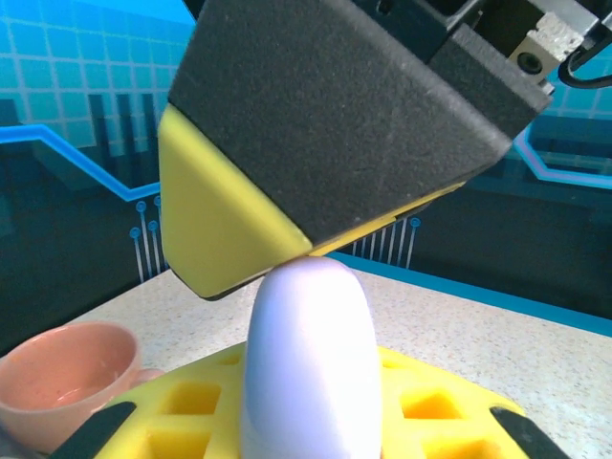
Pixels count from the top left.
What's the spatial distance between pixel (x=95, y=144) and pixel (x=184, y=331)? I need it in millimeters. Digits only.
282
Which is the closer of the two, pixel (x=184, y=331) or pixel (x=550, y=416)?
pixel (x=550, y=416)
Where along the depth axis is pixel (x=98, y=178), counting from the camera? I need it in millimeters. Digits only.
521
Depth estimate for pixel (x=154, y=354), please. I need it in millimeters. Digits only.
459
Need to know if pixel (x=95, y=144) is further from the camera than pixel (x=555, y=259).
no
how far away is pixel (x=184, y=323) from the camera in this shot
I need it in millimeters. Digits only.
519
